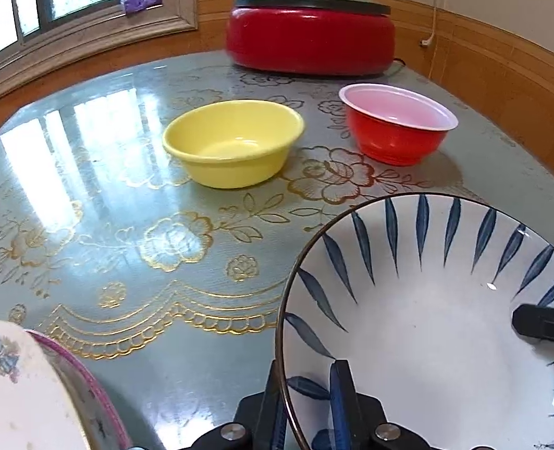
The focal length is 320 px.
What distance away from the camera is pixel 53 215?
256 mm

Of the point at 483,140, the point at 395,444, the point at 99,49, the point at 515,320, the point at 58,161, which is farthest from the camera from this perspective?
the point at 99,49

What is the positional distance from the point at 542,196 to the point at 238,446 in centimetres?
40.5

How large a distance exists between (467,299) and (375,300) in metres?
0.063

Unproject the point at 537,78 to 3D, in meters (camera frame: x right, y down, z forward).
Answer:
(0.936, -0.624, 0.819)

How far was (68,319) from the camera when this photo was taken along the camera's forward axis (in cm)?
17.4

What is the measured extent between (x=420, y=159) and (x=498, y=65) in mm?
1223

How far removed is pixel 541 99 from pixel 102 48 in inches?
67.45

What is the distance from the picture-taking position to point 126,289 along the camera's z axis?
0.192 meters

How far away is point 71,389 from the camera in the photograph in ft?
0.309

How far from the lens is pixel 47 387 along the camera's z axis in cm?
9.1

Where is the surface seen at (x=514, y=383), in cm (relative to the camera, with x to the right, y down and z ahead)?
(13.5, 8.4, 12.8)

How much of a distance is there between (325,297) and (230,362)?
0.063 m

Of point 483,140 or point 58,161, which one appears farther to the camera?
point 483,140

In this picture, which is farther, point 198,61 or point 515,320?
point 198,61

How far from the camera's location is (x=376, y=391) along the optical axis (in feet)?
0.435

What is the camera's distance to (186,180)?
0.916 ft

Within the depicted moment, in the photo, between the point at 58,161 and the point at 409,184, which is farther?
the point at 58,161

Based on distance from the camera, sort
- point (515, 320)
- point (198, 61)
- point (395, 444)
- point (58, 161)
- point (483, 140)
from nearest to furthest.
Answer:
point (395, 444) < point (515, 320) < point (58, 161) < point (483, 140) < point (198, 61)

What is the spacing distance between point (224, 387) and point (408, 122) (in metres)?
0.319

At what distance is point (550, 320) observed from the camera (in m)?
0.122

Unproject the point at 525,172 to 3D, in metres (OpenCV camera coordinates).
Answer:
(0.316, -0.086, 0.324)

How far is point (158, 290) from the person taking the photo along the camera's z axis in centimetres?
19.1
